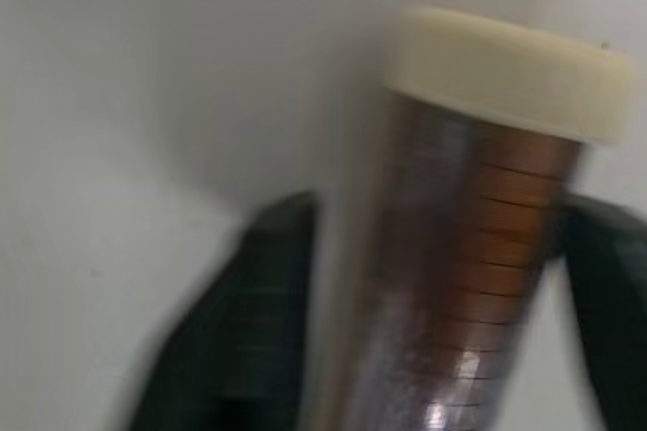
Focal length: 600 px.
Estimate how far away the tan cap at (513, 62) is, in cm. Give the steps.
Physical size ≈ 1.3 cm
Edges: (499, 123), (522, 27)
Size in the image = √((522 - 499)² + (123 - 27)²) = 99 px
Depth = focal length × physical size / size in the image = 600 × 1.3 / 99 = 7.9 cm
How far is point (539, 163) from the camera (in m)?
0.084
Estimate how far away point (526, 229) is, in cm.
8.7
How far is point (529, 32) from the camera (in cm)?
7.9
